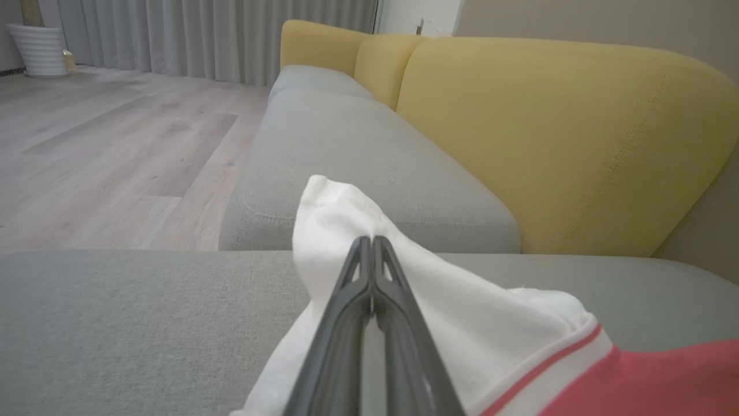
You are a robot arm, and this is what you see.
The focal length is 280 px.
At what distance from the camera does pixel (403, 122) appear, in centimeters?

I'd estimate 108.8 cm.

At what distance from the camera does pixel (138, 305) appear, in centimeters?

I'd estimate 21.7 cm.

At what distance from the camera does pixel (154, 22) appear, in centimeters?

I'd estimate 268.0 cm.

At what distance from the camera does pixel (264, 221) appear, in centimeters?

I'd estimate 42.5 cm.

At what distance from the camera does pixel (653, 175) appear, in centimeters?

I'd estimate 46.2 cm.

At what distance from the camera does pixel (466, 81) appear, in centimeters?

I'd estimate 85.9 cm.

